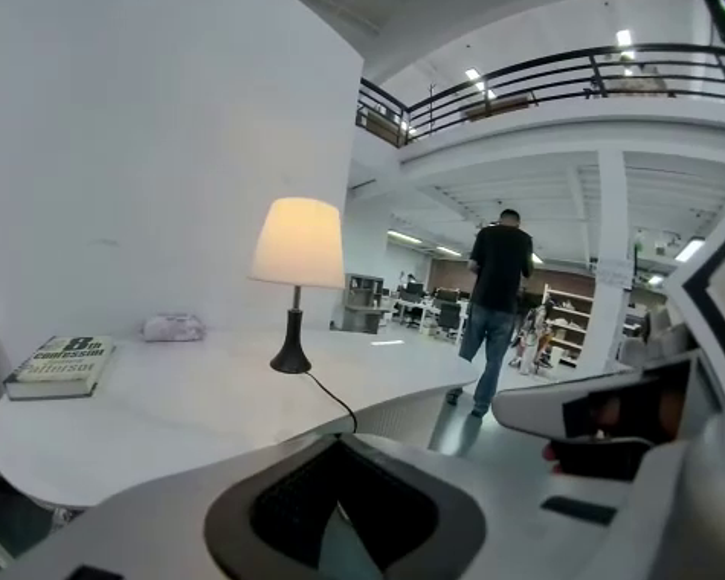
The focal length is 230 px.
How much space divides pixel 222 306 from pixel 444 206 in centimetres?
394.1

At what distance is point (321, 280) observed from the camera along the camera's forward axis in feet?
1.387

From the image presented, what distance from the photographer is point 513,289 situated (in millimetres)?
1713

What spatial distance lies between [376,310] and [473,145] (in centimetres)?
279.0

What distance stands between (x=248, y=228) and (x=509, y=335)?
1935 mm

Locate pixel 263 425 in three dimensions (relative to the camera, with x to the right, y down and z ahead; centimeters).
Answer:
(-13.9, 19.2, 27.3)

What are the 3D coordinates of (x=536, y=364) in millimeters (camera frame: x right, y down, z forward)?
(3189, 1221, 3610)

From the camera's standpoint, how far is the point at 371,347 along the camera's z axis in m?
0.753

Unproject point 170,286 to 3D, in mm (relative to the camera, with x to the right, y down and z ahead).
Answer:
(-558, -29, 543)

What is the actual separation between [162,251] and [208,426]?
55.6 cm

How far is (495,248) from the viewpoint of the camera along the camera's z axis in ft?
5.818

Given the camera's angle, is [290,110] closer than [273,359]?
No

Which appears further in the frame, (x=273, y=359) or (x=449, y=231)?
(x=449, y=231)

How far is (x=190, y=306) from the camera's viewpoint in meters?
0.584

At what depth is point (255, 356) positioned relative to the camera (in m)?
0.506

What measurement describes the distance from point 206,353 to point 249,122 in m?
0.729

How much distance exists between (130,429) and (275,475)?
12.56 inches

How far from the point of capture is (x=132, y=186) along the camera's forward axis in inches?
17.55

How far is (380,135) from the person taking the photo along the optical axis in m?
2.958

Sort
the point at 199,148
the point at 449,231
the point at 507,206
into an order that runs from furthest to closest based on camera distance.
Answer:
the point at 449,231 > the point at 507,206 > the point at 199,148

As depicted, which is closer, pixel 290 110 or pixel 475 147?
pixel 290 110

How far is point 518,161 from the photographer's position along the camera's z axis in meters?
1.992

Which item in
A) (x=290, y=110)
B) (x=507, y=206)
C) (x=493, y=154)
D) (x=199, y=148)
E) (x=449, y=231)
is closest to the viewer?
(x=199, y=148)
